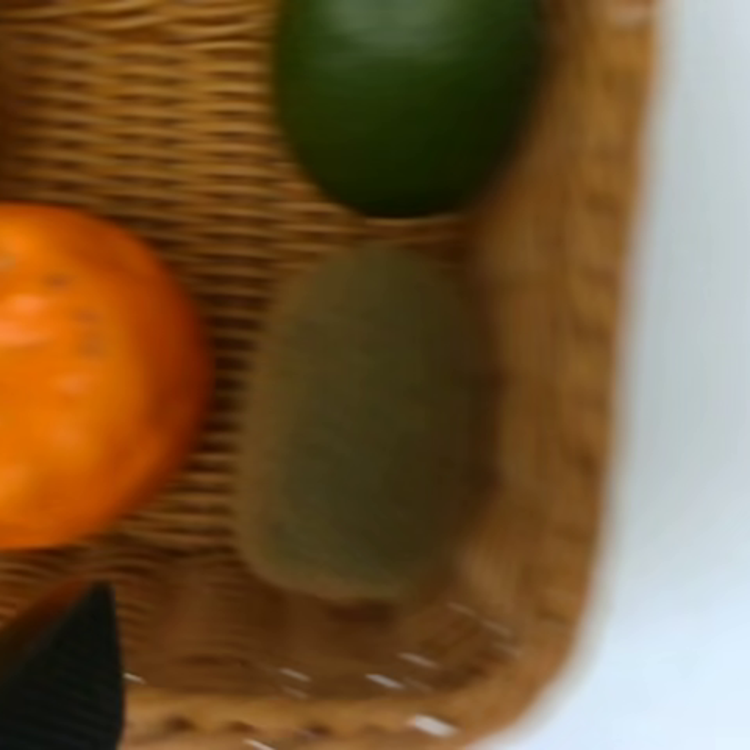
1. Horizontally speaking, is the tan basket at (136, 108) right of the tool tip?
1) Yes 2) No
2)
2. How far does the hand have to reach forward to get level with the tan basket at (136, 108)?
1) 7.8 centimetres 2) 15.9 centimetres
2)
